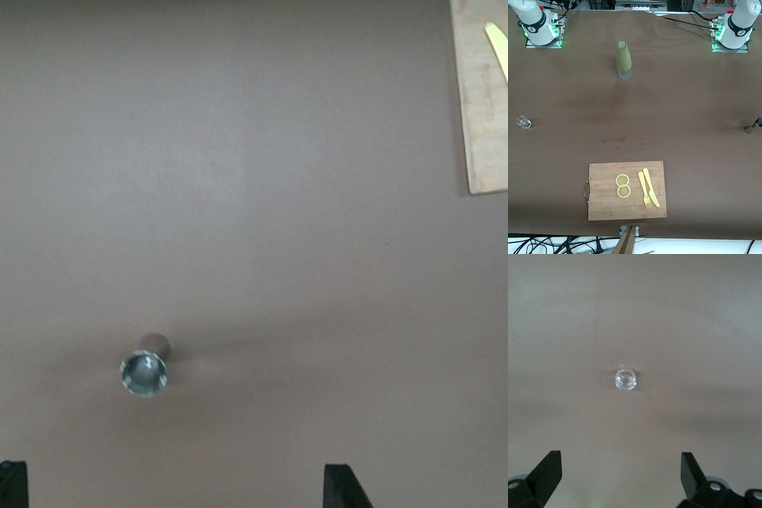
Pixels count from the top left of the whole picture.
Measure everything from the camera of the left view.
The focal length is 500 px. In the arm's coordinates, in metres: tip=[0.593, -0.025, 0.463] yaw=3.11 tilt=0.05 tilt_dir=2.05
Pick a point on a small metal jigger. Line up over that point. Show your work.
Small metal jigger: pixel (144, 369)
Spot straight below the gripper: (192, 281)
Gap right in the image ~ -0.053 m
Gap up in the image ~ -0.082 m
Image right, in the arm's axes = (cos(yaw), sin(yaw)) = (cos(3.11), sin(3.11)) = (-1.000, 0.032)
Image up, in the arm's axes = (-sin(yaw), cos(yaw)) = (-0.032, -1.000)
Move = gap right * image right + gap up * image up = -0.053 * (-1.000, 0.032) + (-0.082) * (-0.032, -1.000) = (0.056, 0.080) m
New position = tip + move = (0.593, -0.025) + (0.056, 0.080) = (0.649, 0.055) m
Length of the move = sqrt(0.056**2 + 0.080**2) = 0.098 m
Already lined up (within 0.02 m)? 0.098 >= 0.02, so no
